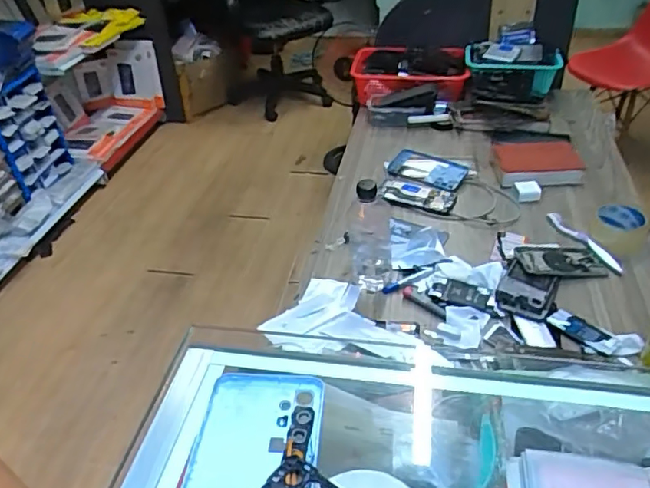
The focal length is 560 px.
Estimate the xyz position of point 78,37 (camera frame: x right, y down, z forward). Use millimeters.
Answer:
(-1095, -919, 2501)

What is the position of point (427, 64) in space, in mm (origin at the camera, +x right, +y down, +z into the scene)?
(262, -461, 1448)

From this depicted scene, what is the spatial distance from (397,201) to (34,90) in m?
1.88

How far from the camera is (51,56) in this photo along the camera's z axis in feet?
7.58

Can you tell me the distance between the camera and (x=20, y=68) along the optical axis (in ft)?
7.22

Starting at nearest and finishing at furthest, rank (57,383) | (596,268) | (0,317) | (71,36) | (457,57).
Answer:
(596,268) → (457,57) → (57,383) → (0,317) → (71,36)

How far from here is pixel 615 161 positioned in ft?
3.77

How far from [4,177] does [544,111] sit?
196.9 centimetres

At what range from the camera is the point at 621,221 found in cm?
97.8

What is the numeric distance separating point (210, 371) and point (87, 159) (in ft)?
7.70

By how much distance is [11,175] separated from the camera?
221.8 centimetres

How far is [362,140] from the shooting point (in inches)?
51.75

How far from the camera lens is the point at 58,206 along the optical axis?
2277mm

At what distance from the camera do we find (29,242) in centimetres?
209.8

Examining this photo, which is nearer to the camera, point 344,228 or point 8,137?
point 344,228

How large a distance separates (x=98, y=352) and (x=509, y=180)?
54.58 inches

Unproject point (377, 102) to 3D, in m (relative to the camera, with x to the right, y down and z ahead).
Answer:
(0.131, -0.349, 1.394)

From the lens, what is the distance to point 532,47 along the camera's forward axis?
4.460 ft

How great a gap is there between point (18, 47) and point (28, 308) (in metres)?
1.02

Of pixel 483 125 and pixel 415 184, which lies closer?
pixel 415 184

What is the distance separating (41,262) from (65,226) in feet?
0.75

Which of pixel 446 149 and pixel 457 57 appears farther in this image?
pixel 457 57

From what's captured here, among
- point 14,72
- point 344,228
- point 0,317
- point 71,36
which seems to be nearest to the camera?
point 344,228
